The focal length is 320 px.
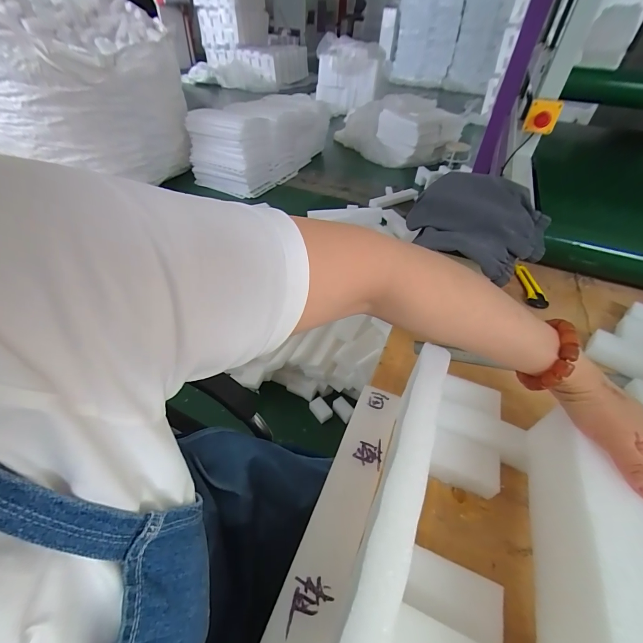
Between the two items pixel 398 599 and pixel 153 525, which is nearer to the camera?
pixel 153 525

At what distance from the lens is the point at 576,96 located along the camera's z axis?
2.999 feet

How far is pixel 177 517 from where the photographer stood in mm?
193

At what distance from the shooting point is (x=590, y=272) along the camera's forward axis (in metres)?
0.69

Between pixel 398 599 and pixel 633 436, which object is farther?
pixel 633 436

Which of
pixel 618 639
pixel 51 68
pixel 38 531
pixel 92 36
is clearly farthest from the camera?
pixel 92 36

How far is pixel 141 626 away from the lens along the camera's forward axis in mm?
158

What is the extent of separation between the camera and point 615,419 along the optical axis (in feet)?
0.91

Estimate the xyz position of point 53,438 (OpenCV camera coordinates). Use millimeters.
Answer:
(-103, 45, 123)

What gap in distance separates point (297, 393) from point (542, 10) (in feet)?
6.56

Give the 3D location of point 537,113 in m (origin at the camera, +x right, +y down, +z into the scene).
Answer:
(0.571, -0.550, 0.855)

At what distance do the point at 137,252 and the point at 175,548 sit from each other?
171 mm

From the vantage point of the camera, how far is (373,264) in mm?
245

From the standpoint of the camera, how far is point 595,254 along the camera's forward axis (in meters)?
0.66

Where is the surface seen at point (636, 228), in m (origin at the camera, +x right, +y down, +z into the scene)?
(1.278, -0.377, 1.307)

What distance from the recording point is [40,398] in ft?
0.37

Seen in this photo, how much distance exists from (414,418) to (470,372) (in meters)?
0.27

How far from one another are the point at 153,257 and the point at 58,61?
2556 mm

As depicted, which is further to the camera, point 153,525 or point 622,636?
point 622,636

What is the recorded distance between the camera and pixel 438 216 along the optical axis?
0.65m

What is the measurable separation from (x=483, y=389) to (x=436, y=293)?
9.03 inches

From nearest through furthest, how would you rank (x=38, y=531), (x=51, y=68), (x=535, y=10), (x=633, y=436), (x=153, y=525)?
(x=38, y=531) → (x=153, y=525) → (x=633, y=436) → (x=535, y=10) → (x=51, y=68)

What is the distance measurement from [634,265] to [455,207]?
375 mm
